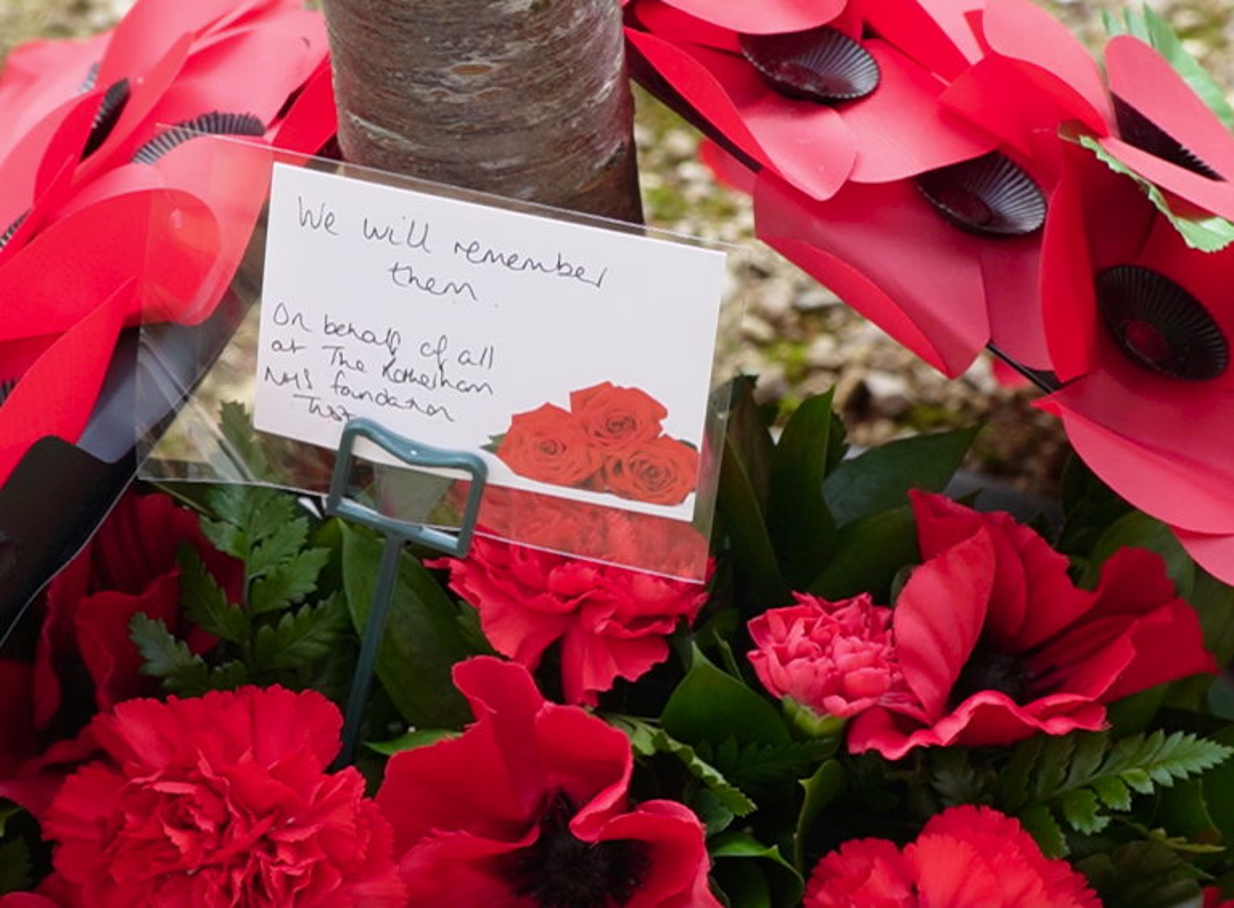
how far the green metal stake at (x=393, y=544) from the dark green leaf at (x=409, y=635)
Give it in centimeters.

~4.6 centimeters

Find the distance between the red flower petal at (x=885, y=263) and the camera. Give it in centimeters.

That's 44.6 centimeters.

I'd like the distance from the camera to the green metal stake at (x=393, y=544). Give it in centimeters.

The camera is 43.2 centimeters from the green metal stake at (x=393, y=544).

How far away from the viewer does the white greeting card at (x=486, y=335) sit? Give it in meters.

About 0.415 meters from the camera.

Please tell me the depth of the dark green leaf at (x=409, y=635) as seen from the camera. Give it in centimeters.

47.1 centimeters, roughly.

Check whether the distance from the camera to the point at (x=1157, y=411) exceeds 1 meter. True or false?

false

